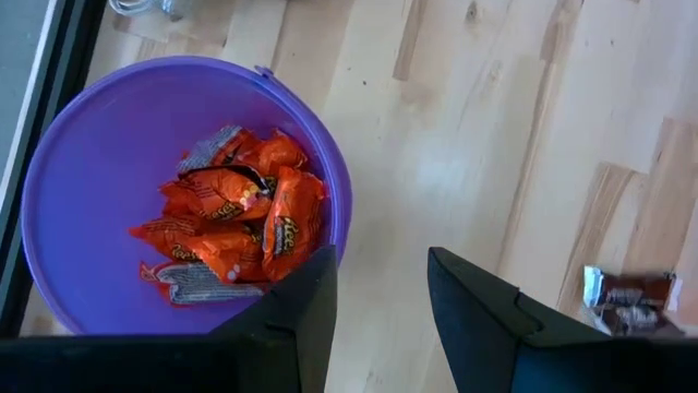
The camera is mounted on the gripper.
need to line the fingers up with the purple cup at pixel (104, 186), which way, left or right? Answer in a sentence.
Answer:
In the photo, the purple cup at pixel (104, 186) is found to the left of the gripper.
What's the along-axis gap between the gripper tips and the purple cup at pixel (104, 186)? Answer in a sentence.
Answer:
Moving straight along its axis, the tool tip reaches the level of the purple cup at pixel (104, 186) after 8.6 centimeters.
